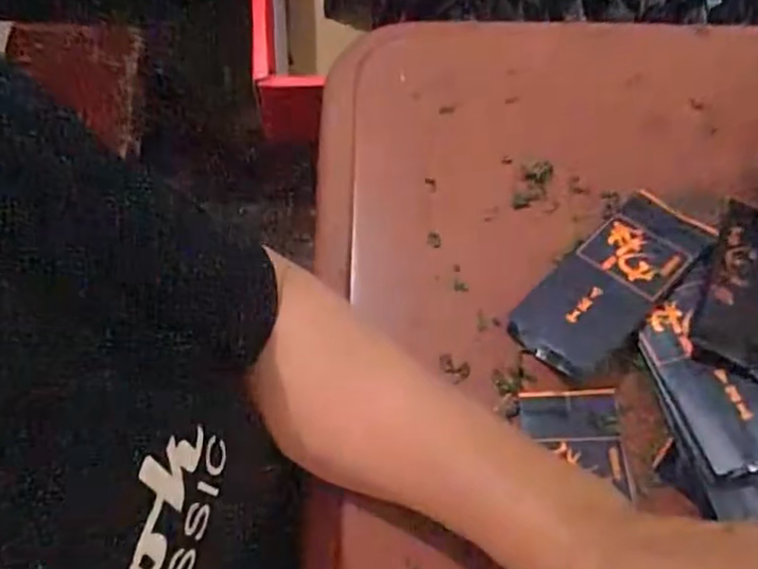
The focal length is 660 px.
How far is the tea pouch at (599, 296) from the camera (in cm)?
38.0
